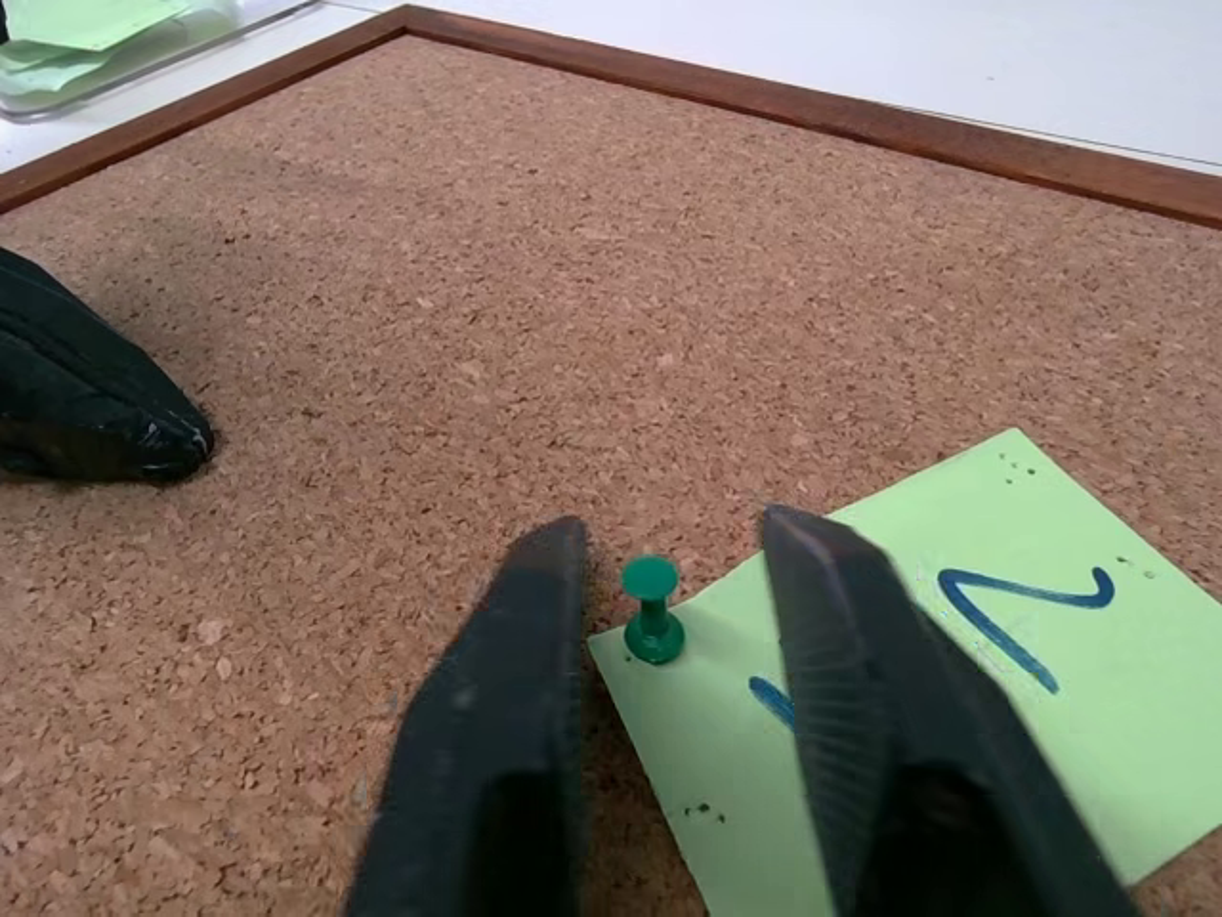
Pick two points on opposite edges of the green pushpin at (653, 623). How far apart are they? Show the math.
Physical size ≈ 1.5 cm
Edge pixels: (649, 554), (656, 663)
Size in the image = √((656 − 649)² + (663 − 554)²) = 109 px
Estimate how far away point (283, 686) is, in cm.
10.0
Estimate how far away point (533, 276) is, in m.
0.160
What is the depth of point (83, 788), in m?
0.093
